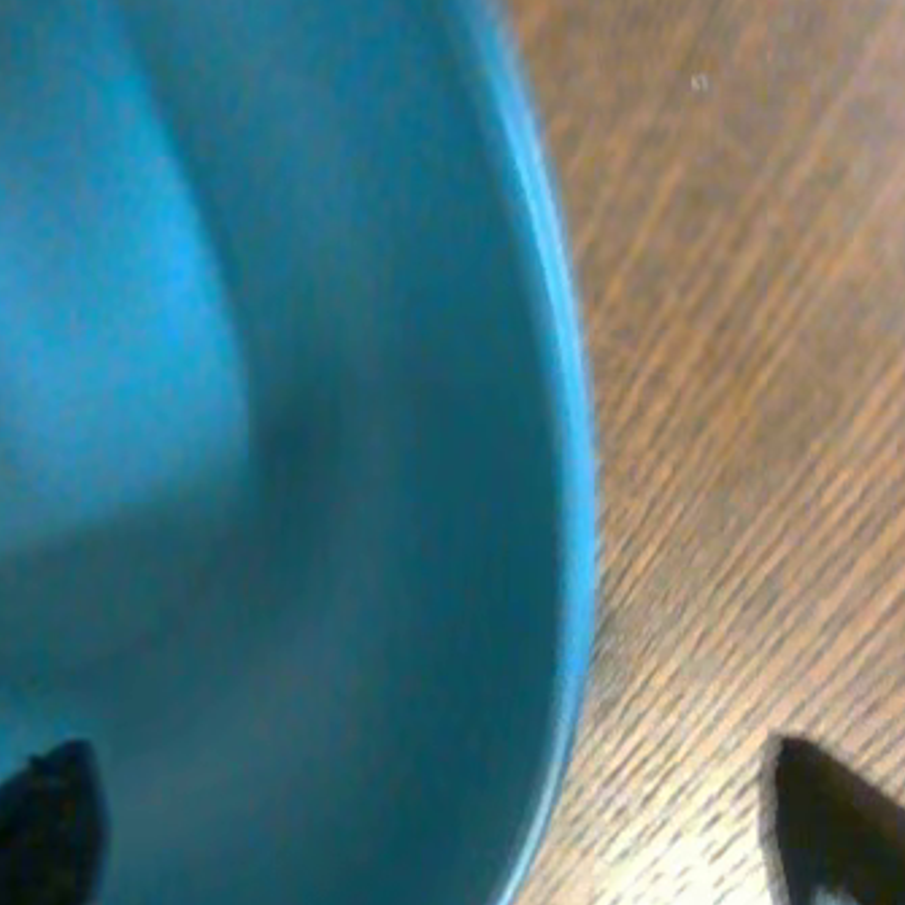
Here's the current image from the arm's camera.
Query: How far apart sideways are the gripper tips and the blue bowl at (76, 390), and in what direction?
Result: Left: 4.3 cm.
Query: How far do you have to raise or lower the gripper, in its own frame, to point straight at the blue bowl?
Result: Up: 3.3 cm.
Query: How far must I push the gripper forward so the fingertips line up with the blue bowl?
Result: 3.4 cm.
